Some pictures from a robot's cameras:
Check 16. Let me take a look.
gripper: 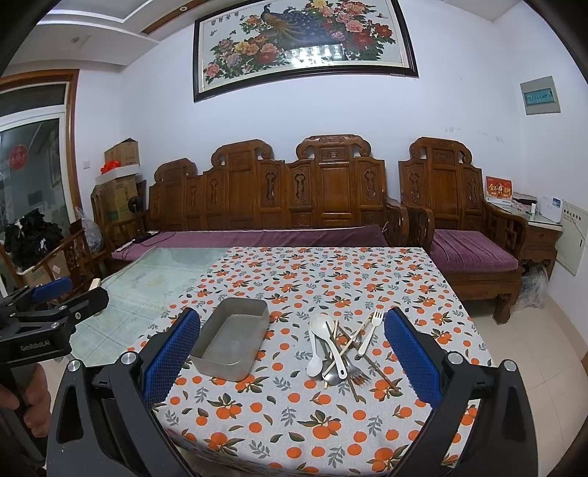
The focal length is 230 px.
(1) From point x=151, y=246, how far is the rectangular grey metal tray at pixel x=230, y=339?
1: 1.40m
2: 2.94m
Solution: 1: 1.40m
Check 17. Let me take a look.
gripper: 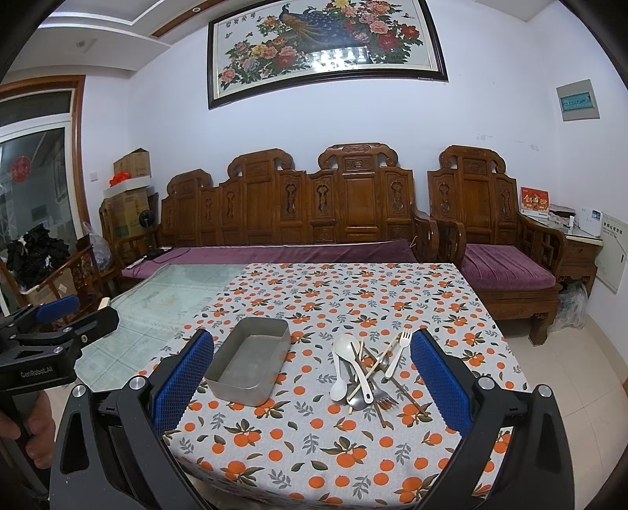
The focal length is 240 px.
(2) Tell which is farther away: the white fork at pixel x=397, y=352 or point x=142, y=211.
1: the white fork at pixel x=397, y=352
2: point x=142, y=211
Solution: 2: point x=142, y=211
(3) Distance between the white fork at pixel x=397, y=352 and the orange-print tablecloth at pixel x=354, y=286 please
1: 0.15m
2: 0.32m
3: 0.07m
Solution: 2: 0.32m
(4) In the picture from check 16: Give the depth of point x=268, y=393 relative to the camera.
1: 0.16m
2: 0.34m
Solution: 2: 0.34m
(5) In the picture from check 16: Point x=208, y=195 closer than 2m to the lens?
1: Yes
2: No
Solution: 1: Yes
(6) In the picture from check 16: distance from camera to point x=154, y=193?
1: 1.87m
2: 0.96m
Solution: 1: 1.87m
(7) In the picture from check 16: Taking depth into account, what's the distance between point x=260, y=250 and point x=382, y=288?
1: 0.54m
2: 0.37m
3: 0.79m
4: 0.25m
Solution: 1: 0.54m
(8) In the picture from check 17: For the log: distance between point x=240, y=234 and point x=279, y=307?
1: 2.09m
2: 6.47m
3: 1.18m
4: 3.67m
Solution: 3: 1.18m
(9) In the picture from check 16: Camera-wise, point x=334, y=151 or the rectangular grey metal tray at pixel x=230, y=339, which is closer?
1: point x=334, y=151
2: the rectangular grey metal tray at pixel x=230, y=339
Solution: 2: the rectangular grey metal tray at pixel x=230, y=339
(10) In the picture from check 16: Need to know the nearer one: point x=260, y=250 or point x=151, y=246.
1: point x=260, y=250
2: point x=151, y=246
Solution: 1: point x=260, y=250
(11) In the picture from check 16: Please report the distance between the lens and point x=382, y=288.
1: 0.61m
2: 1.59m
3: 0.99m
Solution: 1: 0.61m
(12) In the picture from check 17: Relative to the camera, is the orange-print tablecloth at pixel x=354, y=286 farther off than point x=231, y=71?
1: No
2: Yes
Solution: 1: No
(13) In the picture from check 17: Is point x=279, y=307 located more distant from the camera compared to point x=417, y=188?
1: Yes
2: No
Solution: 2: No
